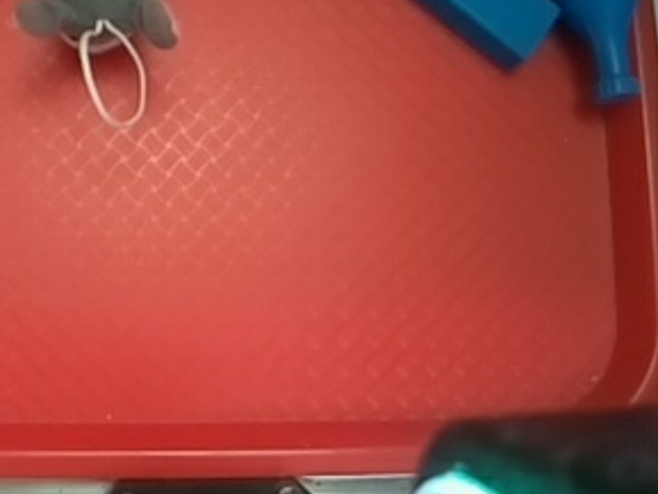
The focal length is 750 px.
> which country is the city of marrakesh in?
marrakesh is in morocco.
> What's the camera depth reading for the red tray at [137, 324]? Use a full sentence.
The red tray at [137, 324] is at a depth of 29.7cm.
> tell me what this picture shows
a red tray seen from above, with a grey object with a pale loop and a couple of blue objects near its far edge.
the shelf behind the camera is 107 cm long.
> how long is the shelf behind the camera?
107 cm
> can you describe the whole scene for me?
a red tray with a woven-looking texture fills most of the view, and its middle is empty. a grey object with a pale loop sits at the top left, and a blue block and a blue bottle-shaped object are at the top right. a dark, blurry part with a greenish glow pokes in at the bottom right.
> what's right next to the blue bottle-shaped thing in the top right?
a blue block
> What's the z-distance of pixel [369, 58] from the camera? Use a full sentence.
Along the camera's viewing axis, pixel [369, 58] is 33.3cm out.
